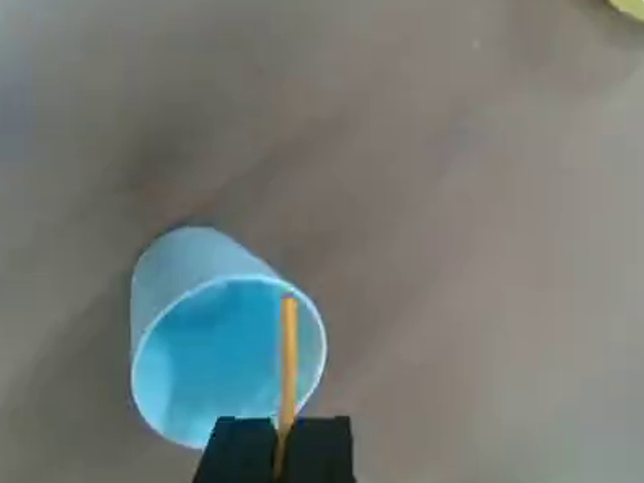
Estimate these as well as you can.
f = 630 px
**Which is closer: pixel (103, 356), pixel (181, 26)? Return JSON.**
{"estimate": "pixel (181, 26)"}

